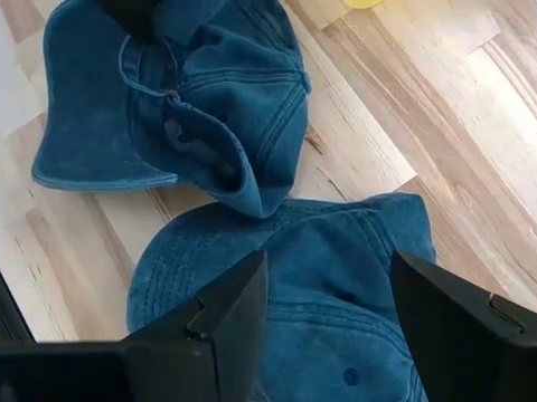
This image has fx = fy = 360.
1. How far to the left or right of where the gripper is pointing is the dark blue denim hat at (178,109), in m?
left: 0.100 m
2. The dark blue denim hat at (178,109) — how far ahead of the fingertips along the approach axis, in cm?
17.6 cm
